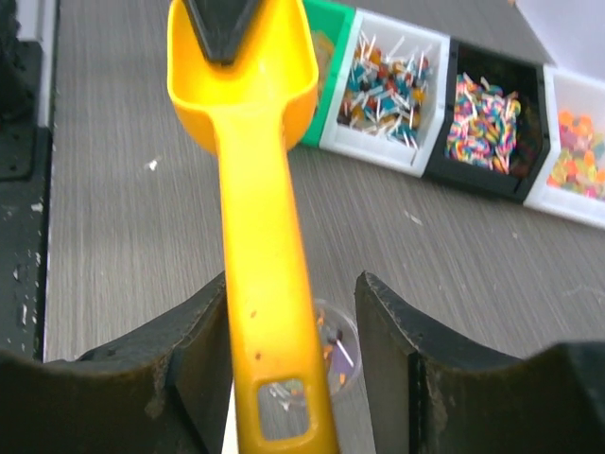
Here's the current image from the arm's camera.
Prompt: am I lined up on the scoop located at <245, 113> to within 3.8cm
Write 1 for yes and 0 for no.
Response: 0

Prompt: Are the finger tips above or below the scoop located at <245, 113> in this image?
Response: below

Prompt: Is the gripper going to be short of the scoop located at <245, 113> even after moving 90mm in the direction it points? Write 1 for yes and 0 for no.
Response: 0

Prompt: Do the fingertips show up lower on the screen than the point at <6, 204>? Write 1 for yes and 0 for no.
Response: 1

